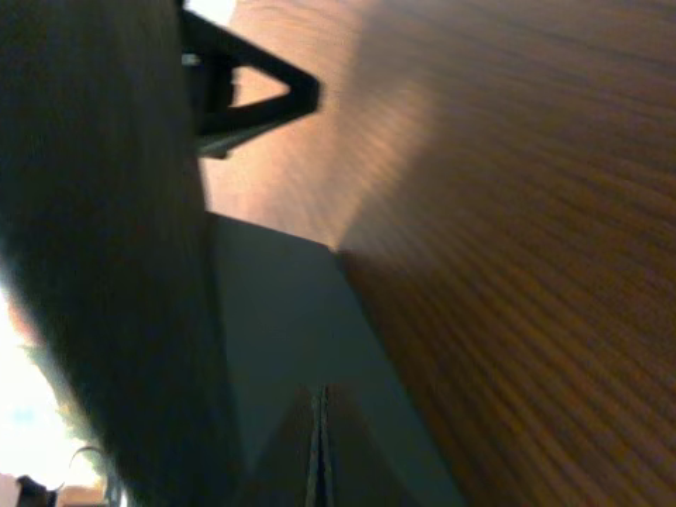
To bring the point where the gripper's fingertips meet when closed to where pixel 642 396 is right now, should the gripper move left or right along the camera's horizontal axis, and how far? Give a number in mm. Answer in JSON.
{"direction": "right", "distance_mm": 86}

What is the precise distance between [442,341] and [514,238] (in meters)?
0.051

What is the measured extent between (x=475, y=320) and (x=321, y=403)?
0.365 feet

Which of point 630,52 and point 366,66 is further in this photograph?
point 366,66

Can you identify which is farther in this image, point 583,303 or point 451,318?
point 451,318

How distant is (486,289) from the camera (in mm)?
177

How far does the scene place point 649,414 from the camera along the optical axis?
0.401 feet

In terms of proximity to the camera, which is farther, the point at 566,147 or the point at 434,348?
the point at 434,348

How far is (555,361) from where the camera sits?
147mm

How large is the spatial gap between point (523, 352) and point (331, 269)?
0.424 ft

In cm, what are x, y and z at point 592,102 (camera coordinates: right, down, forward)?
(8.5, -5.1, 15.6)

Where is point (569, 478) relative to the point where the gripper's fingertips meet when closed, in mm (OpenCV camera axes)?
(73, 31, 41)

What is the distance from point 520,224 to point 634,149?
42mm

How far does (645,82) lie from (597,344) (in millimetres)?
81

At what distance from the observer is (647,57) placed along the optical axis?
0.144m

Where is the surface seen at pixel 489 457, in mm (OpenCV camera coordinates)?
(52, 70, 160)

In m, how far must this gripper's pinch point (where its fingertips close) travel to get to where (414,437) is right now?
0.101

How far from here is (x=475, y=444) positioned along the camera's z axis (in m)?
0.165

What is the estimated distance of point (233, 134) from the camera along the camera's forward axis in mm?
221

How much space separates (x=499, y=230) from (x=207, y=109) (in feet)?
0.506

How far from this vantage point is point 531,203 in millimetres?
168

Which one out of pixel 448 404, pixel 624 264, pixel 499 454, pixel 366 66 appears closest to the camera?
pixel 624 264

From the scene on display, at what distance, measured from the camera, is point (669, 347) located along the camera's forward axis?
122mm

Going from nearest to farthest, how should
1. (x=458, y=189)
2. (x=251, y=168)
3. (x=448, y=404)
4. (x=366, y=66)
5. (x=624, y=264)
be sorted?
1. (x=624, y=264)
2. (x=448, y=404)
3. (x=458, y=189)
4. (x=366, y=66)
5. (x=251, y=168)

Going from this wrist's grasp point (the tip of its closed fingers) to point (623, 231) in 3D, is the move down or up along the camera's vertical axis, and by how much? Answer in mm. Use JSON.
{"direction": "up", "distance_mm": 41}

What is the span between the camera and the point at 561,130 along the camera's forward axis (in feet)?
0.537

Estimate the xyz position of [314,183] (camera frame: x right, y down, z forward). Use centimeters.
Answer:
(-1.7, -5.0, 32.8)
